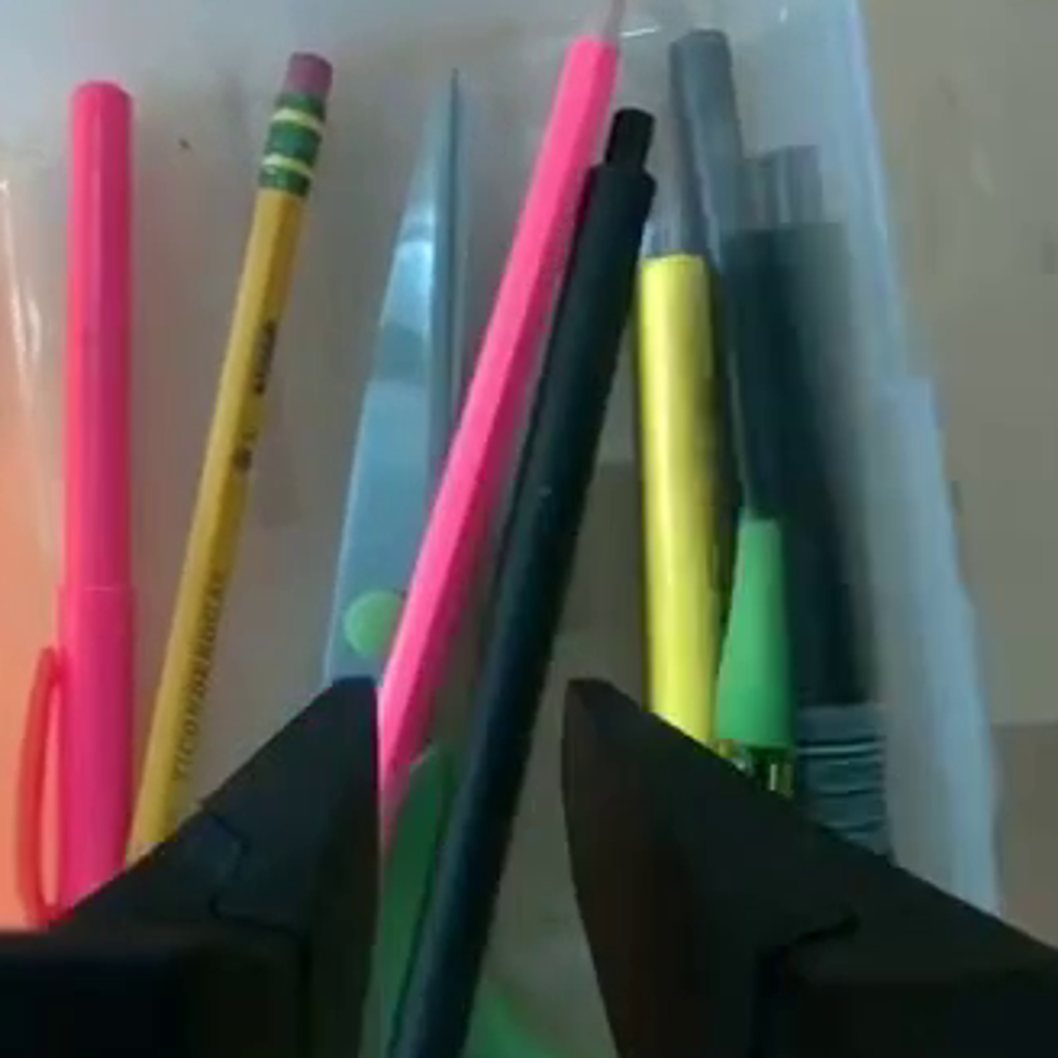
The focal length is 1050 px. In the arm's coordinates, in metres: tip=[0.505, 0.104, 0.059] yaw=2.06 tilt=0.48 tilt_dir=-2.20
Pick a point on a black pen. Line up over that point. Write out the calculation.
Black pen: at (520, 578)
Where the gripper would land: (517, 715)
Offset right in the picture ≈ 0.000 m
Offset up in the picture ≈ 0.018 m
Picture right, in the arm's axes = (cos(yaw), sin(yaw)) = (cos(2.06), sin(2.06)) = (-0.470, 0.883)
Picture up, in the arm's axes = (-sin(yaw), cos(yaw)) = (-0.883, -0.470)
Move = offset right × picture right + offset up × picture up = 0.000 × (-0.470, 0.883) + 0.018 × (-0.883, -0.470) = (-0.016, -0.008) m
New position = tip + move = (0.505, 0.104) + (-0.016, -0.008) = (0.489, 0.096) m
Length of the move = √((-0.016)² + (-0.008)²) = 0.018 m
Already lined up (within 0.02 m)? 0.018 < 0.02, so yes
